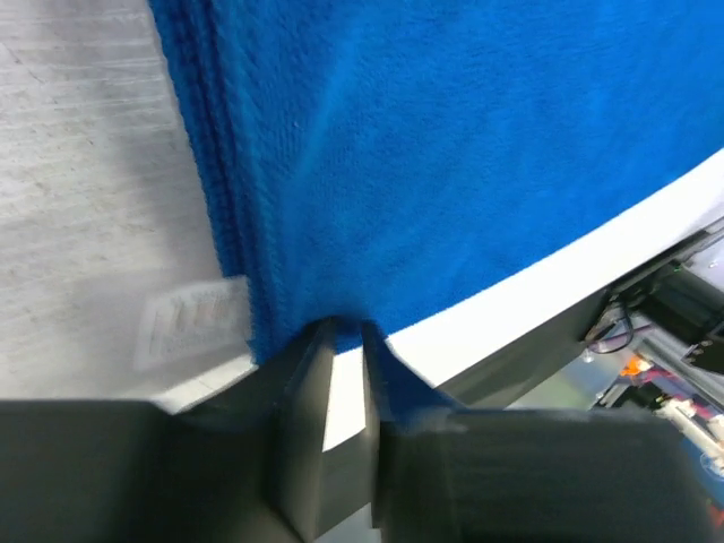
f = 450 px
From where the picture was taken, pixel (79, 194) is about 8.4 cm away.
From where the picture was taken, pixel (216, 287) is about 11.9 cm away.
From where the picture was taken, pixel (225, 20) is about 7.6 cm away.
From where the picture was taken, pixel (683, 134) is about 22.0 cm away.
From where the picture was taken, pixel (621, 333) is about 49.4 cm away.
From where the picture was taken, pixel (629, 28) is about 14.2 cm away.
